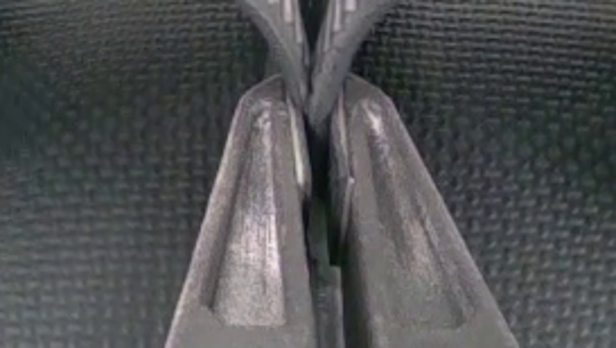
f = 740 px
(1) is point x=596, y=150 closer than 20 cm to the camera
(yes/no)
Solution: yes
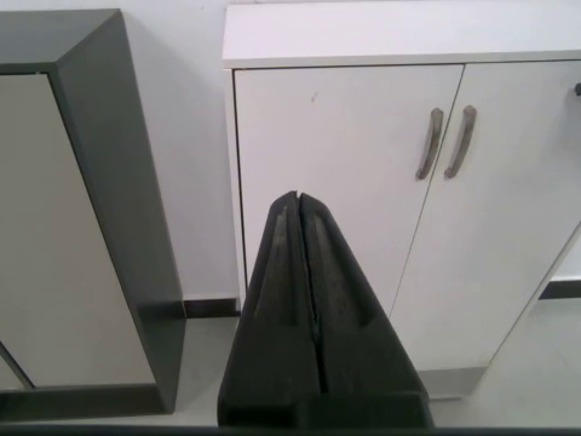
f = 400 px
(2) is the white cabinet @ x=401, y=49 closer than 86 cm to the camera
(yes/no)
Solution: yes
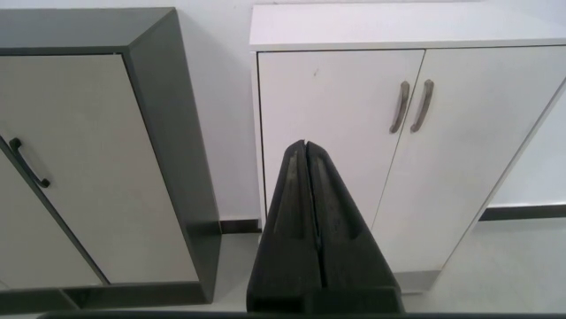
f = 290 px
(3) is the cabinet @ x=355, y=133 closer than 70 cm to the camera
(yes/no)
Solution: yes
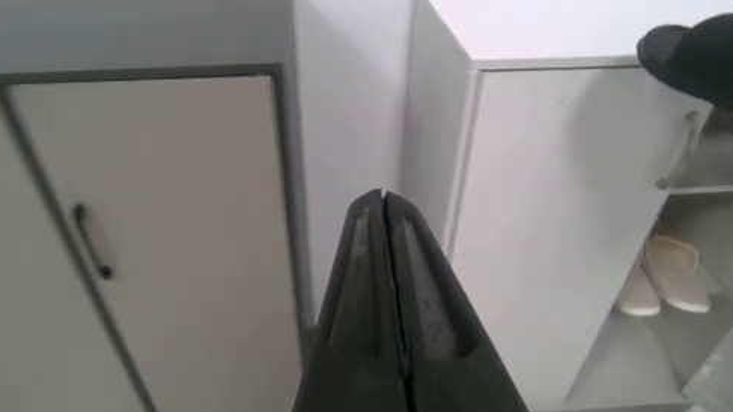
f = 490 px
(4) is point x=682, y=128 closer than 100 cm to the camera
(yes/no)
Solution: yes
